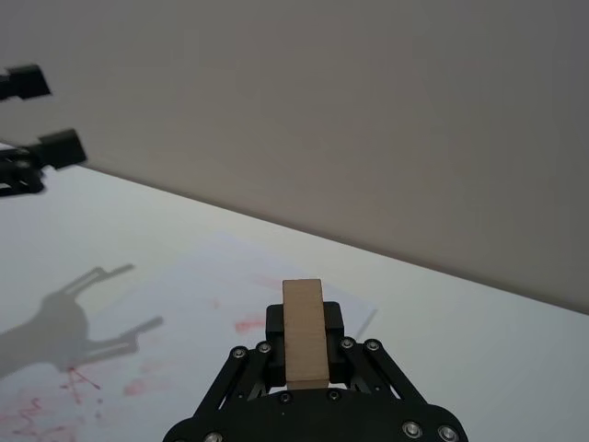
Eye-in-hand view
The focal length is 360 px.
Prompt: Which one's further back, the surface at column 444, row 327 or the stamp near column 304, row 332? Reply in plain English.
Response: Of the surface at column 444, row 327 and the stamp near column 304, row 332, the one with the larger depth is the surface at column 444, row 327.

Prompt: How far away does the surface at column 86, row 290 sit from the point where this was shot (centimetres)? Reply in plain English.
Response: The z-distance from the camera to the surface at column 86, row 290 is 37.5 cm.

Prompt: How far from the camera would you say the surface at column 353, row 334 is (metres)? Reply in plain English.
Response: From the viewpoint of this photo, the surface at column 353, row 334 is 0.338 m away.

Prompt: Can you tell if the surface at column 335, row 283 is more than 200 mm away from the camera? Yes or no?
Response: Yes

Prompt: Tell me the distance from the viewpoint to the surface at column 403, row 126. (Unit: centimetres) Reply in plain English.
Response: The surface at column 403, row 126 appears at a camera distance of 35.0 cm.

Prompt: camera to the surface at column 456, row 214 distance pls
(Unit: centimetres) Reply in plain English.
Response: The range from the camera to the surface at column 456, row 214 is 37.9 cm.

